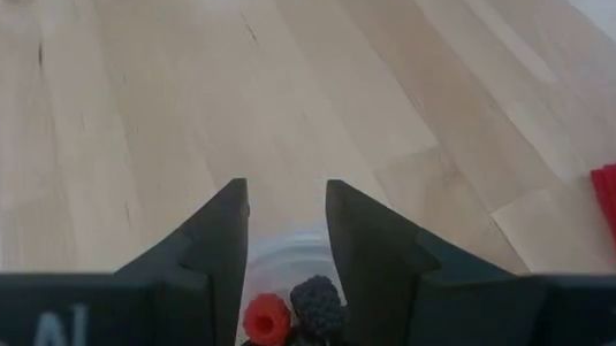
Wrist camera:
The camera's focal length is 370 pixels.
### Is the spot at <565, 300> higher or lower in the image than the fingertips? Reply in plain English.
The spot at <565, 300> is lower in the image.

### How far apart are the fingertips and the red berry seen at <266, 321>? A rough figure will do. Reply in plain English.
Estimated at 10 cm.

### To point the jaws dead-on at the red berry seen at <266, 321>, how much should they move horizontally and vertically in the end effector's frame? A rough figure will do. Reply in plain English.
It's 1 cm left and 9 cm down in the gripper's frame.

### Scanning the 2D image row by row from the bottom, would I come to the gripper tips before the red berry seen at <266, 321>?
No.

